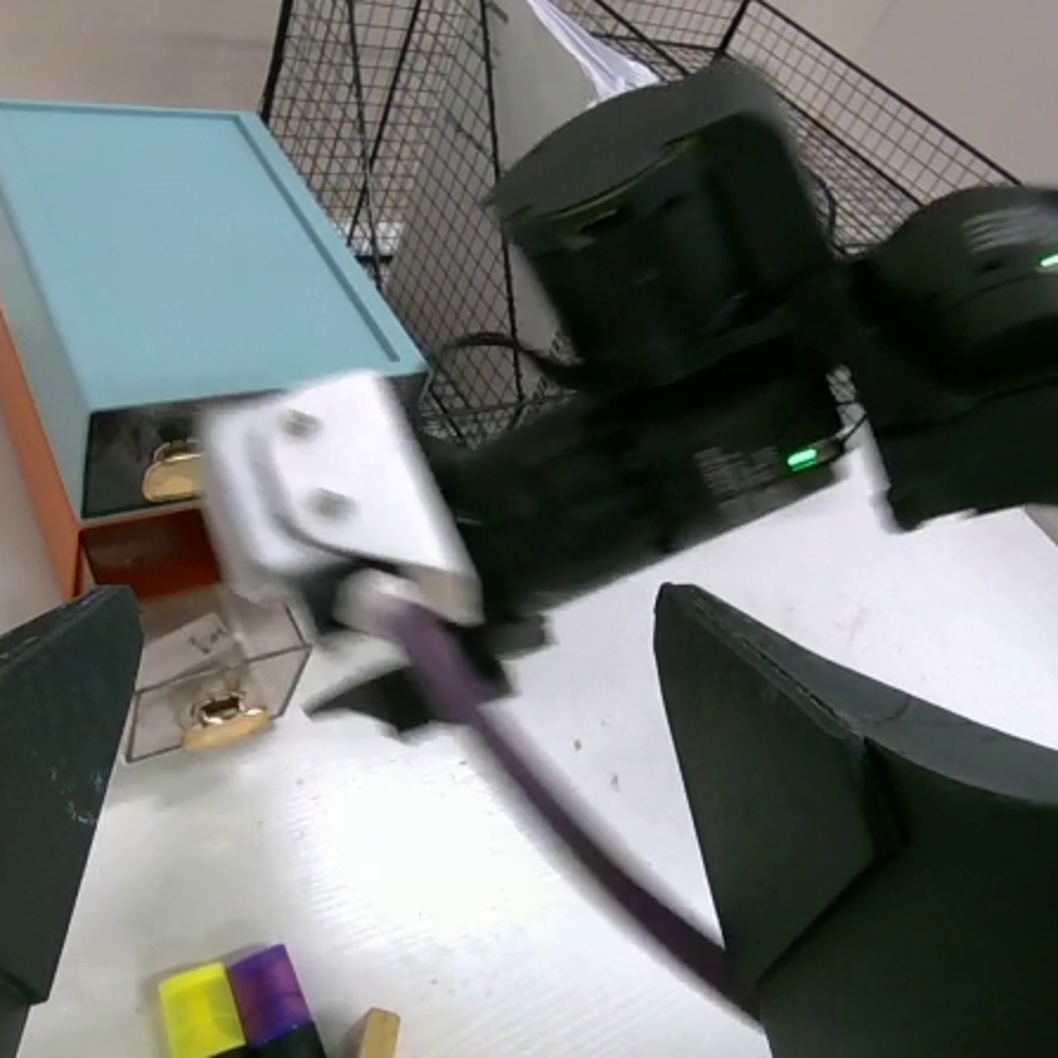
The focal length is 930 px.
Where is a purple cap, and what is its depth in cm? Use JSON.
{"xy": [263, 981], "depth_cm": 36.4}
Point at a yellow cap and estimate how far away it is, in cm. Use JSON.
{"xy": [200, 1016], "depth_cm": 34.9}
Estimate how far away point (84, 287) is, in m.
0.40
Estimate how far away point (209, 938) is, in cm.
38.3
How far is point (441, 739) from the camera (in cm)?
48.1
